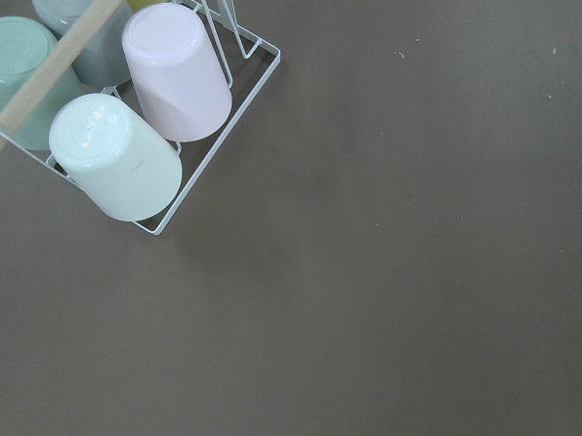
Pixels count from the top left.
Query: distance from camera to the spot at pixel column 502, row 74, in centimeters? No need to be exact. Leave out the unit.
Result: 48
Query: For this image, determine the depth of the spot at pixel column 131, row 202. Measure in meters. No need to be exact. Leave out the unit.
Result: 0.34
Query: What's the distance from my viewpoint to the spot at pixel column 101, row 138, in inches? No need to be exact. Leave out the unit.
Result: 11
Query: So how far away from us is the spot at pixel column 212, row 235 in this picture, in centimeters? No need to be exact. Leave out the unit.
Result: 44
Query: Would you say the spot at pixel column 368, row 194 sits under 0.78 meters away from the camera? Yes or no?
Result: Yes
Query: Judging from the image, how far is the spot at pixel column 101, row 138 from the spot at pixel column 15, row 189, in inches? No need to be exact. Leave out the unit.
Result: 9
